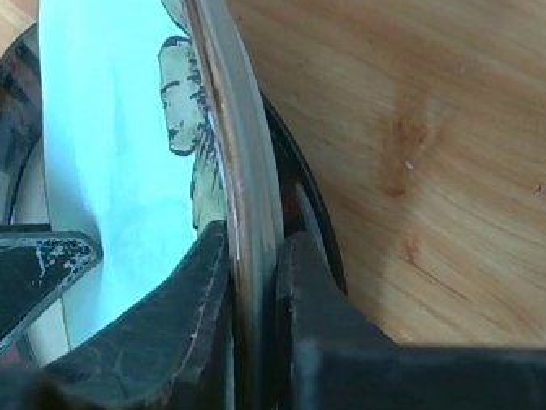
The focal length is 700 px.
What is the distance between the camera and the point at column 472, row 143? Reply in plain English. 7.8 inches from the camera.
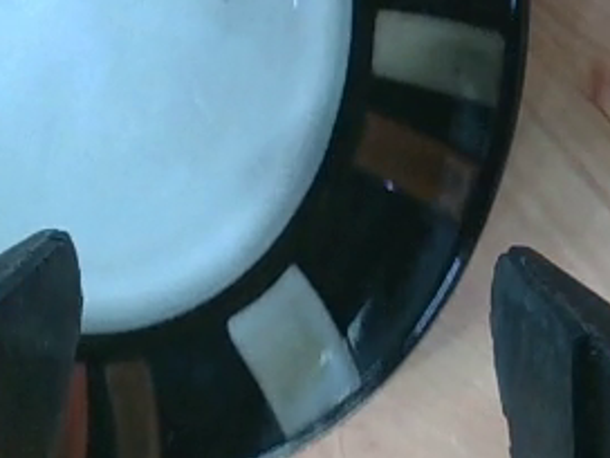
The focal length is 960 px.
What is the distance between the camera and the point at column 75, row 425? Reply in plain English. 8.6 inches from the camera.
